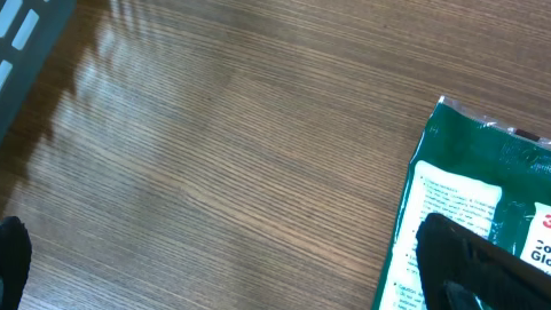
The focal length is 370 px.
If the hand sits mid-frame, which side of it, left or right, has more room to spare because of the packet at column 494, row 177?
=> Left
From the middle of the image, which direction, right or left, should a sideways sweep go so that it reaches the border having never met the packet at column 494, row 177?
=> Left
